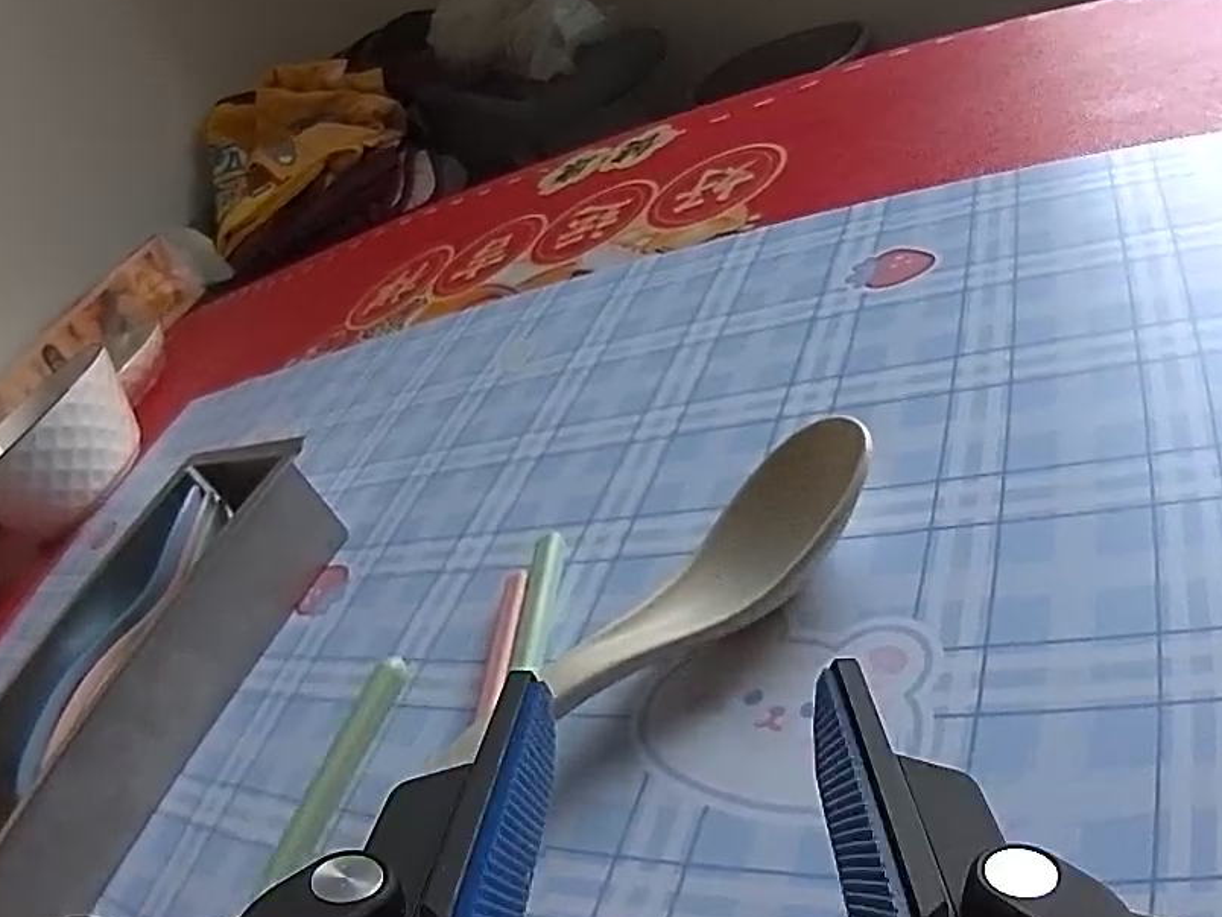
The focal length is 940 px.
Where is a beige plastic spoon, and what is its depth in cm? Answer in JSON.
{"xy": [797, 499], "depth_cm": 21.1}
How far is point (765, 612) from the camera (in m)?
0.199
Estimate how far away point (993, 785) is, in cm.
15.2
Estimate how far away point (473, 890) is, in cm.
7.9
